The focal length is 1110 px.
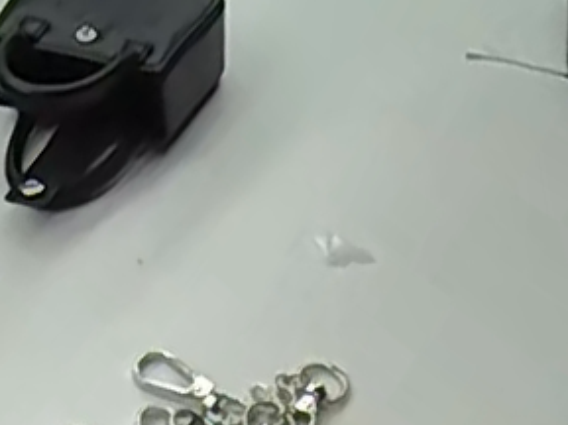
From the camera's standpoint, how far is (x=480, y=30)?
0.50m

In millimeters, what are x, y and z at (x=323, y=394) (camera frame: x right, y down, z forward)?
(11, 53, 329)

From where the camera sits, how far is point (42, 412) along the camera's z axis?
1.034ft

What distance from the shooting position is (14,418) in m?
0.31

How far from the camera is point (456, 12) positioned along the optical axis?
51.1 centimetres

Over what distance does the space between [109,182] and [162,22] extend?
0.194 feet

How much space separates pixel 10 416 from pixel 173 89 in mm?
128

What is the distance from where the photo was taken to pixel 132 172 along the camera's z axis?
0.39 m

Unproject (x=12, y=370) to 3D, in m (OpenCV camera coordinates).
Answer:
(-0.080, 0.047, 0.327)

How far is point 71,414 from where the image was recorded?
1.038ft

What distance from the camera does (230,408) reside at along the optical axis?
1.056 ft

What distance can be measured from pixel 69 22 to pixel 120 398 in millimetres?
140

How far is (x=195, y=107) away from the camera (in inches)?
15.99

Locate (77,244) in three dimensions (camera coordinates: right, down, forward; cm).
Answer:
(-6.9, 1.1, 36.9)

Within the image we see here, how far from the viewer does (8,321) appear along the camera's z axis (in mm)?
340
